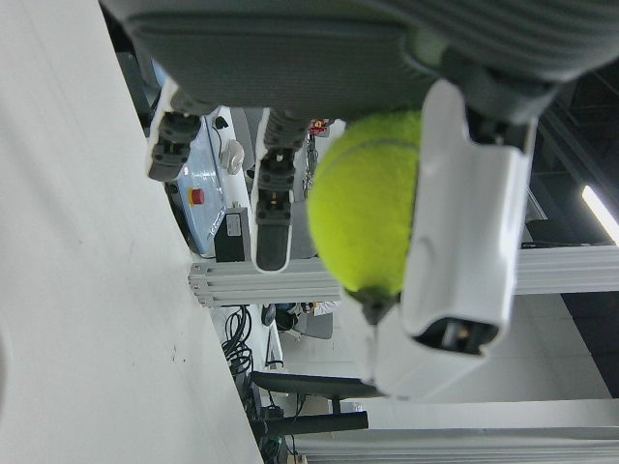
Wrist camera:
lens-to-ball at [372, 207] distance: 110 mm
nearer of the spot at [510, 54] and the spot at [70, 181]: the spot at [510, 54]
spatial distance the spot at [82, 373] to the ball at [372, 207]: 367 mm
depth reading for the spot at [56, 298]: 353 mm
the spot at [296, 427] observed depth: 1118 mm
nearer the camera, the spot at [433, 311] or the spot at [248, 101]: the spot at [433, 311]
the spot at [82, 373] observed depth: 382 mm
